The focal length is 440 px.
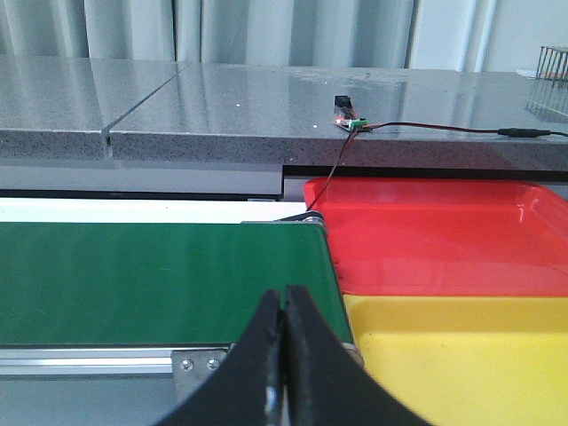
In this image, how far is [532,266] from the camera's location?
0.472 metres

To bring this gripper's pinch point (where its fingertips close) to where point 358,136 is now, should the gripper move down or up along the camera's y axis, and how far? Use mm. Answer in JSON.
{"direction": "up", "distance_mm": 118}

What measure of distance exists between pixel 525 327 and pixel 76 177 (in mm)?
538

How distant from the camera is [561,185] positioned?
1.992 ft

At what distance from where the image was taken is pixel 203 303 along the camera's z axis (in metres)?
0.296

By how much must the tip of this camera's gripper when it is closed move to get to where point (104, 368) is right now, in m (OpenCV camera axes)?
(-0.109, 0.068, 0.148)

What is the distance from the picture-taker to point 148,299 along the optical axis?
29.8 cm

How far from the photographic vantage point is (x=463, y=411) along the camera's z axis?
0.993 feet

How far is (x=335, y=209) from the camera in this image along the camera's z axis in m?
0.584

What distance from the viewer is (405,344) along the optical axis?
0.359m

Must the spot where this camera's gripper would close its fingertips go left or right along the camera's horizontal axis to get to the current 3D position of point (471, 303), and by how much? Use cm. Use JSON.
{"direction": "right", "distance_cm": 15.6}

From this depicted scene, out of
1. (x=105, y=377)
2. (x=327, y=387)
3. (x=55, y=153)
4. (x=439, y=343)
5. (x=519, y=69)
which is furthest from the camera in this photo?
(x=519, y=69)

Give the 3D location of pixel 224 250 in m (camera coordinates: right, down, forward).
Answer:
(-0.046, 0.039, 0.354)

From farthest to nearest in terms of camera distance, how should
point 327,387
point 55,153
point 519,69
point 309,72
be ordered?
1. point 519,69
2. point 309,72
3. point 55,153
4. point 327,387

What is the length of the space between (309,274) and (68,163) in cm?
39.3

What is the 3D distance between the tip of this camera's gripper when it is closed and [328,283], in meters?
0.208

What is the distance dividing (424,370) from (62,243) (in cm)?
30.2

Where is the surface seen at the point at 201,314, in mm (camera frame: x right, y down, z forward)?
(-52, 73, 286)

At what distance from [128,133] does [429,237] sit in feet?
1.280

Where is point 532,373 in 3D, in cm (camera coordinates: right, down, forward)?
(19.1, 12.9, 33.5)

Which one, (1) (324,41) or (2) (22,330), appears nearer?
(2) (22,330)

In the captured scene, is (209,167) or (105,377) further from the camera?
(209,167)

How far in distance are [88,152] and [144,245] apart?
0.840ft

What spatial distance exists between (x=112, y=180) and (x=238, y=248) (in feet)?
1.001

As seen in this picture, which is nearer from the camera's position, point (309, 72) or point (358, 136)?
point (358, 136)

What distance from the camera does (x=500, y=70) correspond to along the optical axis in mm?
1157

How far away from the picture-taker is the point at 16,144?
546 millimetres
